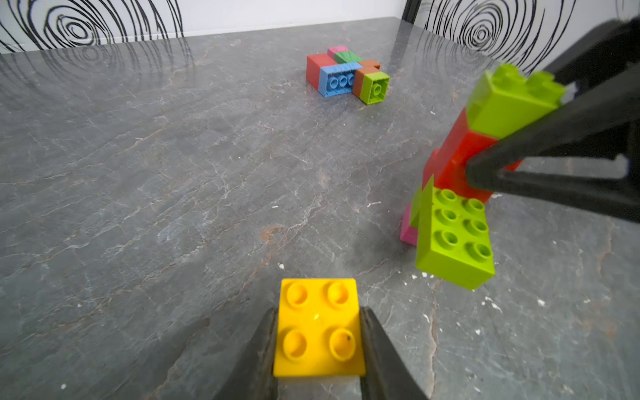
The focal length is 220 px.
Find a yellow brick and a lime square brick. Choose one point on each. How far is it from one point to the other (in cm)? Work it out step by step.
Yellow brick: pixel (318, 349), depth ≈ 8.0 cm
Lime square brick: pixel (510, 100), depth ≈ 10.3 cm
Difference across the image ≈ 12.8 cm
Depth difference = 10.3 − 8.0 = 2.3 cm
Distance = √(difference across the image² + depth difference²) = √(12.8² + 2.3²) = 13.0 cm
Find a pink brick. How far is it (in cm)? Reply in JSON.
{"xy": [407, 231], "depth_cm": 17.6}
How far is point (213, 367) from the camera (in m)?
0.126
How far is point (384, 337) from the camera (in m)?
0.076
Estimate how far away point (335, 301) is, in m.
0.089
